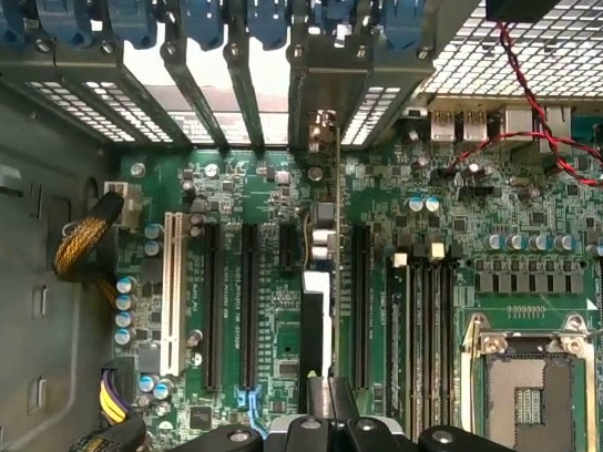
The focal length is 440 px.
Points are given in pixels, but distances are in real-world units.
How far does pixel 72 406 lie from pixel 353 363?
0.470ft

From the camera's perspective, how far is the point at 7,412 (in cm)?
15.9

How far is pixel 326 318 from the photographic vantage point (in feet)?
0.562

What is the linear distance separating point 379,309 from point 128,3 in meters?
0.189

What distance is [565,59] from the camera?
0.175 meters

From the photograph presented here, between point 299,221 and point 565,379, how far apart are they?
0.174 meters

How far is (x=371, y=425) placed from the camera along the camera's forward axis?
108 millimetres

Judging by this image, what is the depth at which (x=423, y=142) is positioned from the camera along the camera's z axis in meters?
0.251

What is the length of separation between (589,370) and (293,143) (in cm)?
20.9

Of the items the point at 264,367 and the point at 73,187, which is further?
the point at 264,367

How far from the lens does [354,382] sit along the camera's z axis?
23.9cm

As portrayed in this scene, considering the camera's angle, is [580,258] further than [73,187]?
Yes

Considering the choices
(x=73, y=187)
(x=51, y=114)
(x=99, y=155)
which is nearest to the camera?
(x=51, y=114)

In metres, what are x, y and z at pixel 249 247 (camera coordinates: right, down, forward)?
(-0.029, 0.012, 0.242)

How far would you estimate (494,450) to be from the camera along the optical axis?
0.096 metres

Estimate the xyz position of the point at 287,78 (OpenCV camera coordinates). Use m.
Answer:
(-0.005, -0.053, 0.156)

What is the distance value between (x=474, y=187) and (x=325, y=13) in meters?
0.148

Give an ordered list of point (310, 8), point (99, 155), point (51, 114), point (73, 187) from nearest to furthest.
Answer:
point (310, 8) < point (51, 114) < point (73, 187) < point (99, 155)

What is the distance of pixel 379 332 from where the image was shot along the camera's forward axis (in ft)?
0.801

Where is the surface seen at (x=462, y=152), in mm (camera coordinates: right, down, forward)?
(93, -42, 252)

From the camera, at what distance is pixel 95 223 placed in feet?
0.583

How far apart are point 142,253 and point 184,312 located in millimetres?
41

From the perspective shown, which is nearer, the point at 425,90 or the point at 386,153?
the point at 425,90
